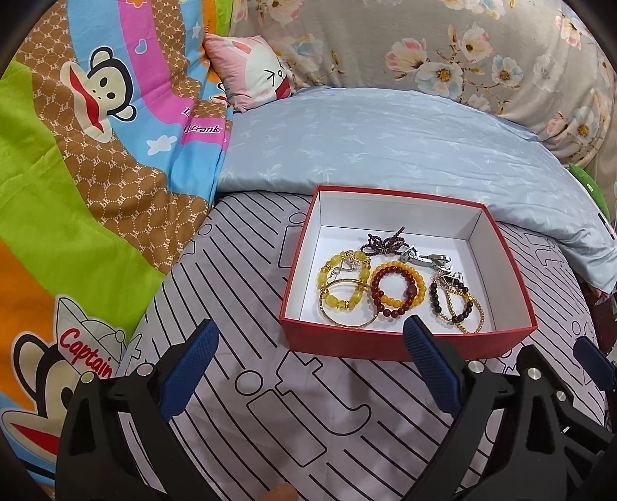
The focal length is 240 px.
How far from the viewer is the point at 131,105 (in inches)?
11.95

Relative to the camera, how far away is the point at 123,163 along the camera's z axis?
0.28 m

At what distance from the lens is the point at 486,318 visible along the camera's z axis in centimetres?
20.5

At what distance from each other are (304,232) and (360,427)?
0.19 metres

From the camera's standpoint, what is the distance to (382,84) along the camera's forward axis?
32.44 inches

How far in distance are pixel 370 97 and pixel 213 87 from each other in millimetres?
580

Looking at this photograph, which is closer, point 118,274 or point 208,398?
point 208,398

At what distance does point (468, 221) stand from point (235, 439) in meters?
0.37

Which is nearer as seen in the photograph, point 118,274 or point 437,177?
point 118,274

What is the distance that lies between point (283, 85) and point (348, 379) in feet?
3.31

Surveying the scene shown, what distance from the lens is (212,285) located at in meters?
0.26

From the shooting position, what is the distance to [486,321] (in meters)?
0.20

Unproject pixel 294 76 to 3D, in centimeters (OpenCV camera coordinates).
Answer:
(-6.5, -79.3, 87.1)

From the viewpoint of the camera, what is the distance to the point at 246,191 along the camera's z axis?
15.82 inches

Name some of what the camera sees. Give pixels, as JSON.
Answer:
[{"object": "cartoon-monkey quilt", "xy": [96, 174]}]

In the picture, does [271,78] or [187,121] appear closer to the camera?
[187,121]

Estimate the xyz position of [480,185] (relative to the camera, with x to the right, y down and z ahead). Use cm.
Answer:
(30.9, -11.7, 33.3)

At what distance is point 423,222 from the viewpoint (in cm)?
28.9
